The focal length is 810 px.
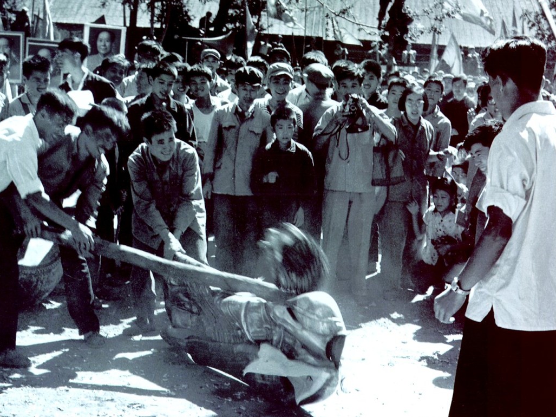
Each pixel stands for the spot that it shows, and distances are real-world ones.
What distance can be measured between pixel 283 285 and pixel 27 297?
8.97 ft

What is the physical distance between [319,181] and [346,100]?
2.68 feet

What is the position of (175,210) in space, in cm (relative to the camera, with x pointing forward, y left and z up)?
(621, 79, -1)

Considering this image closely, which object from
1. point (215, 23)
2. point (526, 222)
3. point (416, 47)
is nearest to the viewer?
point (526, 222)

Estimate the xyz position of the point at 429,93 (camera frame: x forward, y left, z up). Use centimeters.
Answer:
(929, -172, 131)

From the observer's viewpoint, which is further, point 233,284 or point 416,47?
point 416,47

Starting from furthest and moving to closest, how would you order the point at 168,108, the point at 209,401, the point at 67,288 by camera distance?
the point at 168,108 → the point at 67,288 → the point at 209,401

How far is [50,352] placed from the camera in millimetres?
5795

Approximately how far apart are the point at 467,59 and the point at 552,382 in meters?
24.9

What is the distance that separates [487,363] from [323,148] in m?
4.21

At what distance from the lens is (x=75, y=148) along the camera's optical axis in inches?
222

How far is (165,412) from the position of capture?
4705 mm

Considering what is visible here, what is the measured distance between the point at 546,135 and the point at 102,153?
3.38 meters

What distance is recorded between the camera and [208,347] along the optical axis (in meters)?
5.33

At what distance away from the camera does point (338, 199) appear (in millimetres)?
7578

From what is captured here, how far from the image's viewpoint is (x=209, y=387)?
5.19m

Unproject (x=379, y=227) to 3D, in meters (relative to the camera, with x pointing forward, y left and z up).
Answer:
(8.04, -1.00, -0.18)

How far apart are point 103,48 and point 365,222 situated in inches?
223

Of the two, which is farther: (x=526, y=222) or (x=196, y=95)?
(x=196, y=95)

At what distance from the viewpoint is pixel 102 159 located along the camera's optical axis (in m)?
5.91

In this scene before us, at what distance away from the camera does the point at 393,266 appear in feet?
26.2

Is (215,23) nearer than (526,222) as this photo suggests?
No

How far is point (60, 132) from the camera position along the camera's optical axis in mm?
5385
